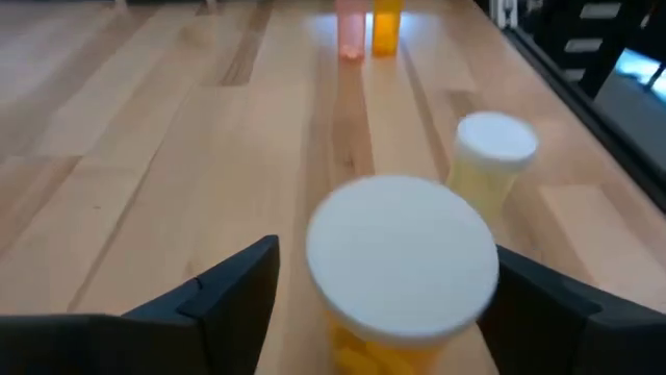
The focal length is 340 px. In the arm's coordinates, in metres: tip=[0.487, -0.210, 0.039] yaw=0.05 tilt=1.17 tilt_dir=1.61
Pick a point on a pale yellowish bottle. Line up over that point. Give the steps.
Pale yellowish bottle: at (495, 139)
Where the gripper would land: (360, 303)
Error right in the image ~ 0.043 m
Error up in the image ~ 0.027 m
Image right, in the arm's axes = (cos(yaw), sin(yaw)) = (cos(0.05), sin(0.05)) = (0.999, 0.050)
Image up, in the arm's axes = (-sin(yaw), cos(yaw)) = (-0.050, 0.999)
Move = error right * image right + error up * image up = 0.043 * (0.999, 0.050) + 0.027 * (-0.050, 0.999) = (0.042, 0.029) m
Goal = tip + move = (0.487, -0.210) + (0.042, 0.029) = (0.529, -0.181) m
Length of the move = sqrt(0.042**2 + 0.029**2) = 0.051 m
Lined up to begin with (within 0.02 m)? 0.051 >= 0.02, so no
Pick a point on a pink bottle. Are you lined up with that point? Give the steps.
Pink bottle: at (352, 50)
Where the gripper would land: (360, 303)
Error right in the image ~ 0.004 m
Error up in the image ~ 0.220 m
Image right, in the arm's axes = (cos(yaw), sin(yaw)) = (cos(0.05), sin(0.05)) = (0.999, 0.050)
Image up, in the arm's axes = (-sin(yaw), cos(yaw)) = (-0.050, 0.999)
Move = error right * image right + error up * image up = 0.004 * (0.999, 0.050) + 0.220 * (-0.050, 0.999) = (-0.007, 0.220) m
Goal = tip + move = (0.487, -0.210) + (-0.007, 0.220) = (0.480, 0.010) m
Length of the move = sqrt((-0.007)**2 + 0.220**2) = 0.220 m
Lined up (within 0.02 m)? 0.220 >= 0.02, so no
